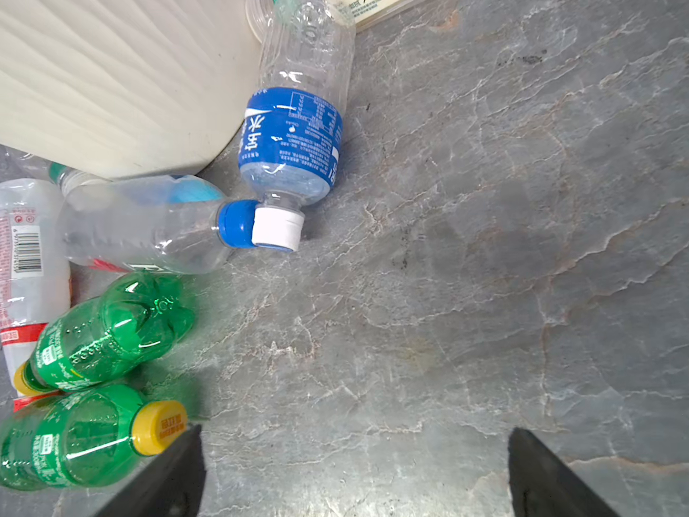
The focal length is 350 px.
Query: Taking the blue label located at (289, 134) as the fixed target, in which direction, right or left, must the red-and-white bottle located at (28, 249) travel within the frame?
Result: right
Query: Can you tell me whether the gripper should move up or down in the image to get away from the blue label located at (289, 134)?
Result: down
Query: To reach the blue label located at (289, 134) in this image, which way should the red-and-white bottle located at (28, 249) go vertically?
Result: up
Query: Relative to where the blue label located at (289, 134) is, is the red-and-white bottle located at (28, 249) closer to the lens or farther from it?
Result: farther
